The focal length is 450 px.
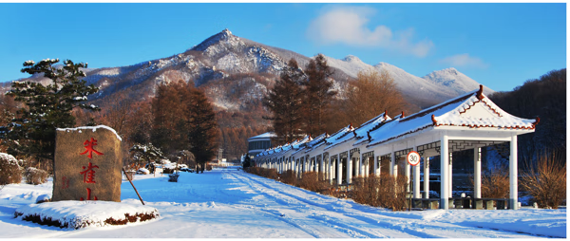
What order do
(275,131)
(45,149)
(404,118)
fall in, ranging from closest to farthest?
1. (404,118)
2. (45,149)
3. (275,131)

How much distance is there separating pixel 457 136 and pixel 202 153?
2255 inches

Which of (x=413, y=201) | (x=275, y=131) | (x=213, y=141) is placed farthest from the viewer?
(x=213, y=141)

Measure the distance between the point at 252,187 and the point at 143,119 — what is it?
35.4 meters

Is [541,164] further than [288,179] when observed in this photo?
No

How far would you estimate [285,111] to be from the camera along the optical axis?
54375 millimetres

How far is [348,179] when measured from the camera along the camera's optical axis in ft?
84.8

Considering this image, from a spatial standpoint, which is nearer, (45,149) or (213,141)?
(45,149)

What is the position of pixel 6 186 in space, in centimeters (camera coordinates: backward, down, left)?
(-2019, 299, 1262)

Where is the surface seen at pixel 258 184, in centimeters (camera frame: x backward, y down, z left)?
(-3331, 479, 195)

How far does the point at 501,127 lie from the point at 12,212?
49.9ft

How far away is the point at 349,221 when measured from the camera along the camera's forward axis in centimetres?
1128

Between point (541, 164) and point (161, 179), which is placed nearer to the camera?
point (541, 164)

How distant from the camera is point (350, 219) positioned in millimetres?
11750

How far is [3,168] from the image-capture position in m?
21.3

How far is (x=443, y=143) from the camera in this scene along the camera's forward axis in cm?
1470

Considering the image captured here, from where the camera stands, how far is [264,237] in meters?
8.77

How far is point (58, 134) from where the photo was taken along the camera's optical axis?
40.7 ft

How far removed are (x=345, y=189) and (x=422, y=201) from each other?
9660 millimetres

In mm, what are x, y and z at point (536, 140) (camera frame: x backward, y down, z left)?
(-64938, 2973, -36575)

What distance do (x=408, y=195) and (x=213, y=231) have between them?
11959 millimetres

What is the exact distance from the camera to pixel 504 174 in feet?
62.3

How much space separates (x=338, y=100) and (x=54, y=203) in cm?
4828
